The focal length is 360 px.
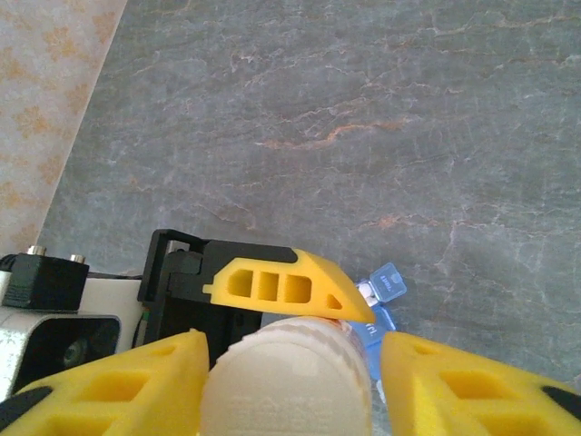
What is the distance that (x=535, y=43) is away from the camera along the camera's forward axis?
0.316 meters

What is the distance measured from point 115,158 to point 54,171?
216 millimetres

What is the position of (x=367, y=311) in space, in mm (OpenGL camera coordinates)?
(28, -37, -138)

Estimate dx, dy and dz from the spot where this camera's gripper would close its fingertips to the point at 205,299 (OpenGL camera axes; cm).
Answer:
(-3.6, 0.2, -4.7)

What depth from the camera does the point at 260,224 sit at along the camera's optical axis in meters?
0.417

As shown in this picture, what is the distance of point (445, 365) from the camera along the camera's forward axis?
71 mm

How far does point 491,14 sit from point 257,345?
1.272 feet

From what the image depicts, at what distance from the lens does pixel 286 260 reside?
0.457ft

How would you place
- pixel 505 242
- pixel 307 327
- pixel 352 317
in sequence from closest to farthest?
pixel 307 327 < pixel 352 317 < pixel 505 242

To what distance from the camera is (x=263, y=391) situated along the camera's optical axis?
0.267ft

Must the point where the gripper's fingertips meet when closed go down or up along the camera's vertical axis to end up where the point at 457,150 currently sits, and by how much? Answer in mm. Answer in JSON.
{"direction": "up", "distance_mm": 96}

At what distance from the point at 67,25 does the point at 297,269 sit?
0.696 metres

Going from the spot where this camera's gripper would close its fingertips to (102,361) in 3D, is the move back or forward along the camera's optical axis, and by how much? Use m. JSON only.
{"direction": "back", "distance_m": 0.020}

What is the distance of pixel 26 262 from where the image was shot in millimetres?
107

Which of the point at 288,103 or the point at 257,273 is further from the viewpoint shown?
the point at 288,103

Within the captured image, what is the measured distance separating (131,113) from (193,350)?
0.551 m

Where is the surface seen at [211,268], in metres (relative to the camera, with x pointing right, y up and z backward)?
(-0.034, -0.022, -0.145)

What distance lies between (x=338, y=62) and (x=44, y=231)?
56.3cm

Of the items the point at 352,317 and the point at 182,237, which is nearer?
the point at 352,317

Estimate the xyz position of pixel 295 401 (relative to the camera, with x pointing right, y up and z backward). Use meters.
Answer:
(0.000, -0.042, -0.080)

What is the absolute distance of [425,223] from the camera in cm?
33.7

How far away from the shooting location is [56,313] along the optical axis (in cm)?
9.9

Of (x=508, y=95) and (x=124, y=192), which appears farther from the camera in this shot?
(x=124, y=192)

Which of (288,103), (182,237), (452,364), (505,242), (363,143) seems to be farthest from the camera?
(288,103)

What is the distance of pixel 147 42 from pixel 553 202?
0.576 m

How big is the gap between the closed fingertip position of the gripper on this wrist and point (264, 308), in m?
0.044

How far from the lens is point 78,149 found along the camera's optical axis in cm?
59.4
